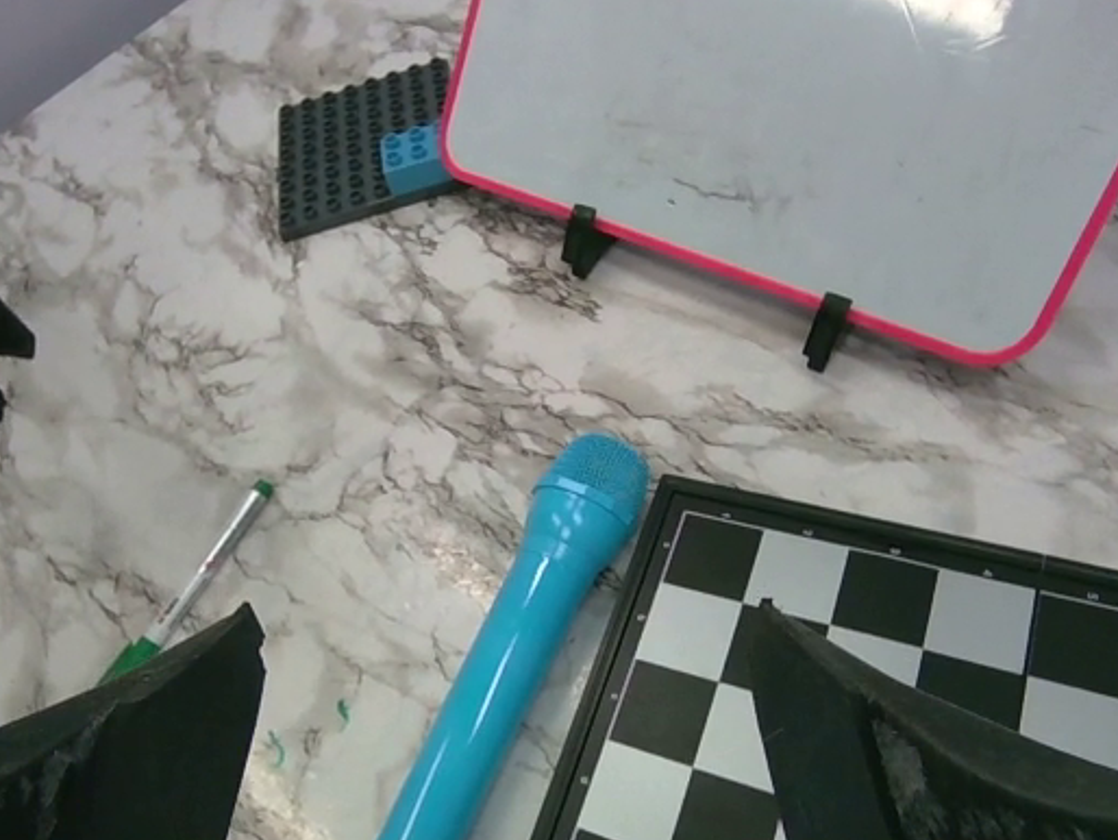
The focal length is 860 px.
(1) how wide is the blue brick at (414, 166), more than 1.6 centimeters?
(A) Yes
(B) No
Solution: (A)
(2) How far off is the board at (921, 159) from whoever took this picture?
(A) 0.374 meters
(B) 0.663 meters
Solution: (A)
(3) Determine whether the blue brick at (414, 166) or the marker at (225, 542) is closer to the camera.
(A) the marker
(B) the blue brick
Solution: (A)
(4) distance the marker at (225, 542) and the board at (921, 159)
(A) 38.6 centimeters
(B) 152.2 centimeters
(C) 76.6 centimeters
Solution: (A)
